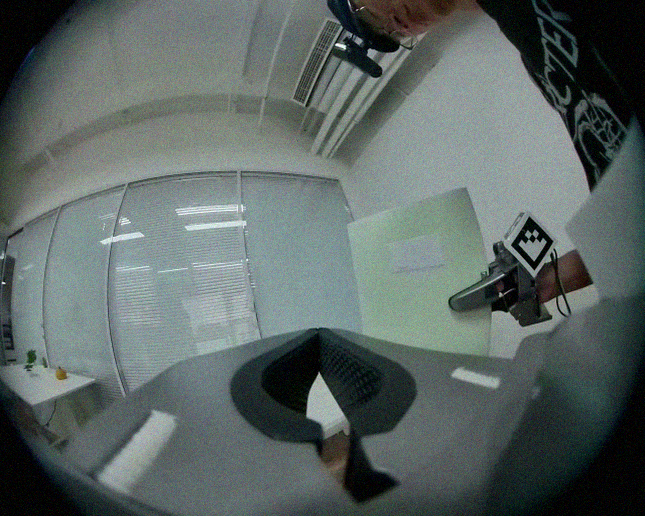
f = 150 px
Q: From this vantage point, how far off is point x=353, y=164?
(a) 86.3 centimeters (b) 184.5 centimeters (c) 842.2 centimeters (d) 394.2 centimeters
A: b
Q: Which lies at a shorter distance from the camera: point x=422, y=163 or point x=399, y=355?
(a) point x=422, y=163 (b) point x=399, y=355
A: b
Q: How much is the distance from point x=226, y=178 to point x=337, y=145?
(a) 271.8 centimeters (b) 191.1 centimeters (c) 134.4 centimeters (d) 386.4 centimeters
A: c
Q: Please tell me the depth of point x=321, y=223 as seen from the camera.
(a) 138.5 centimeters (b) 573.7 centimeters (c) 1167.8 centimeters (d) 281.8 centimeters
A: a
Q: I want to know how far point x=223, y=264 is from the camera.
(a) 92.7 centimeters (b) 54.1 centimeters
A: a
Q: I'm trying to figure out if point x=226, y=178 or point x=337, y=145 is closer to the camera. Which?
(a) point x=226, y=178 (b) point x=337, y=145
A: a
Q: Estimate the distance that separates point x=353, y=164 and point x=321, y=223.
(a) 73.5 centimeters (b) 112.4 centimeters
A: b
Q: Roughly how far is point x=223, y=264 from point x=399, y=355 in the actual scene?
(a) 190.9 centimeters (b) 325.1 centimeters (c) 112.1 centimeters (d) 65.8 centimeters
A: c
